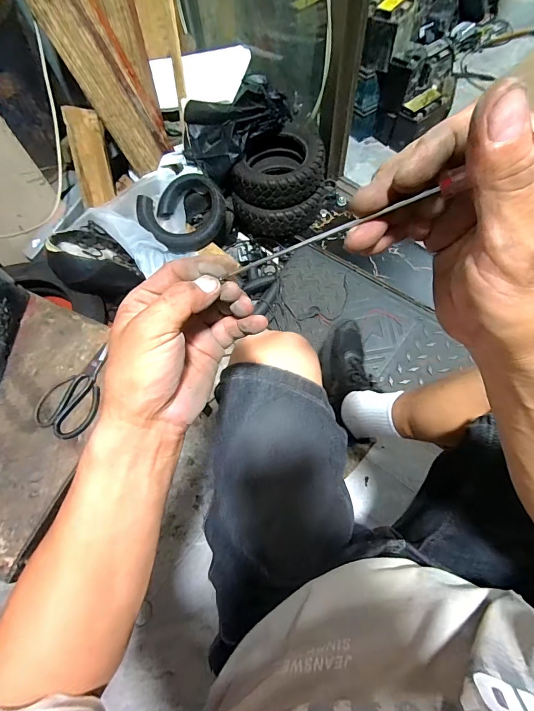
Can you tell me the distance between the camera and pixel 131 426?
252 mm

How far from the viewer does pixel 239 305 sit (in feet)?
0.912

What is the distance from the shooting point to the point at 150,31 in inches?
42.26

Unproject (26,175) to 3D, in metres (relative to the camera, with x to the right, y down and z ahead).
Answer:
(-0.608, -0.456, 0.919)

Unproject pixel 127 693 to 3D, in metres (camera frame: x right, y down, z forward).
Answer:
(-0.267, 0.648, 0.700)

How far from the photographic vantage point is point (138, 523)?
27.2cm

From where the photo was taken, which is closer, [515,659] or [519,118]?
[519,118]

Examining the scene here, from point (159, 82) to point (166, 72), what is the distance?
0.136 feet

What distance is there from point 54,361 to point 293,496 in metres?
0.429

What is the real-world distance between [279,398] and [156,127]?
0.950 meters

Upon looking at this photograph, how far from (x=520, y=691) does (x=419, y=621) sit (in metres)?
0.084

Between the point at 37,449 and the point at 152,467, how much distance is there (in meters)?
0.350

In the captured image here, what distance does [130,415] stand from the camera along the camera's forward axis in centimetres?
24.8

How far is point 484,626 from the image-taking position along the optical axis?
30.8 centimetres

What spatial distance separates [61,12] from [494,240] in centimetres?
115.2

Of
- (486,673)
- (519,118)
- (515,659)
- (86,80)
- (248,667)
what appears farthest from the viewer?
(86,80)

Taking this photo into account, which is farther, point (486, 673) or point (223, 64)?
point (223, 64)

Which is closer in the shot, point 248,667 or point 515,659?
point 515,659

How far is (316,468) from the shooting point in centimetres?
40.8

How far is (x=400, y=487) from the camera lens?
0.809m

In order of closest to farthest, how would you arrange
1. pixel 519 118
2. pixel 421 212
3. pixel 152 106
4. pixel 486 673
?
1. pixel 519 118
2. pixel 421 212
3. pixel 486 673
4. pixel 152 106

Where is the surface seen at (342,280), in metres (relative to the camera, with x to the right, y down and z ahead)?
(0.204, -0.201, 0.978)

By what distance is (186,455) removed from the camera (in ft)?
2.804
